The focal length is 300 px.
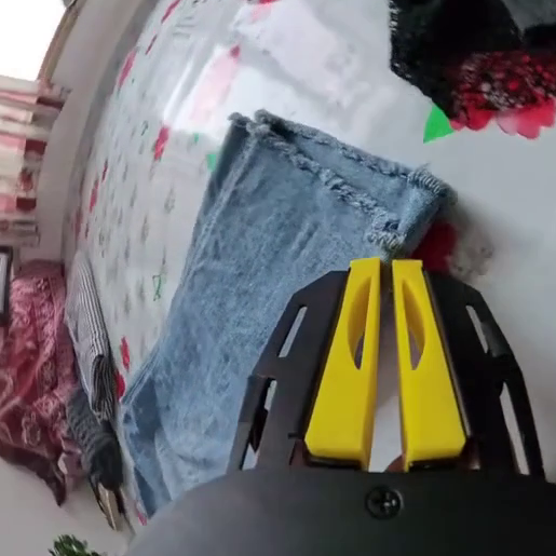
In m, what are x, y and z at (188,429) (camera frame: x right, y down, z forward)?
(-0.151, 0.229, 0.446)

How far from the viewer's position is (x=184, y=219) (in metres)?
0.475

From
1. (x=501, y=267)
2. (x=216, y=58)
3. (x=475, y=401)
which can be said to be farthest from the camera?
(x=216, y=58)

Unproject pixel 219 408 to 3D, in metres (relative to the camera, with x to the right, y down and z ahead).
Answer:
(-0.080, 0.161, 0.370)

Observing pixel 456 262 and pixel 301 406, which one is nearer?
pixel 301 406

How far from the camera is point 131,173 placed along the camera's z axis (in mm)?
752

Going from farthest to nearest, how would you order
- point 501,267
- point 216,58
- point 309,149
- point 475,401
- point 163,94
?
point 163,94
point 216,58
point 309,149
point 501,267
point 475,401

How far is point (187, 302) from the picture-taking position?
1.300 feet

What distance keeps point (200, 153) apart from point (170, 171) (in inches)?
4.55

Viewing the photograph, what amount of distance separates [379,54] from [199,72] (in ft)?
1.381

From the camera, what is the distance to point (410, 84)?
0.203 meters

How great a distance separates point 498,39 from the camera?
5.56 inches

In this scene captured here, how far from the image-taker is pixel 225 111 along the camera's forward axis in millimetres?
413

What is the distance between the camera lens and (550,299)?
130 mm

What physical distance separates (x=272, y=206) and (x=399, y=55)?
0.180 m

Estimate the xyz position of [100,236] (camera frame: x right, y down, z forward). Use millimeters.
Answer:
(-627, -133, 1001)

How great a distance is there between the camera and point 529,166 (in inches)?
5.42

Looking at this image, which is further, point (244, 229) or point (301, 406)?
point (244, 229)

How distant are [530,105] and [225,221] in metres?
0.306

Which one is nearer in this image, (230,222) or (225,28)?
(230,222)

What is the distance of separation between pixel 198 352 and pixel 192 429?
14.0 cm

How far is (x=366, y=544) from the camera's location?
0.124 ft

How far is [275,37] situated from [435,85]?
10.86 inches
